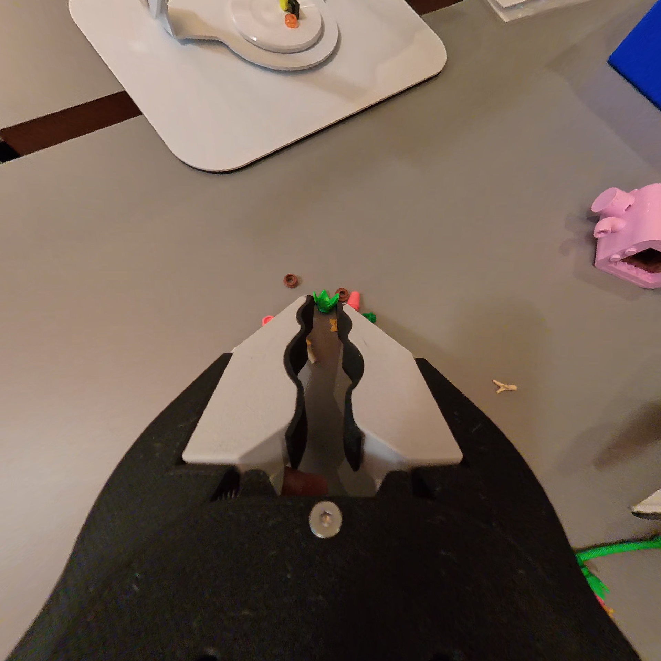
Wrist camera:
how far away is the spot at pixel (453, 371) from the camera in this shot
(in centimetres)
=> 15.9 centimeters
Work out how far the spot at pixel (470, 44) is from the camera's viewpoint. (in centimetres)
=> 22.9 centimeters
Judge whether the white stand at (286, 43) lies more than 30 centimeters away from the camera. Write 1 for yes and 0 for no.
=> 0
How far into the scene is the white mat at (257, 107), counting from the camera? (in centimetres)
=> 17.8 centimeters
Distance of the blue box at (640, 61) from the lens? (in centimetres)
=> 23.5 centimeters
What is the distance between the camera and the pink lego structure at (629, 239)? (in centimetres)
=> 17.0 centimeters
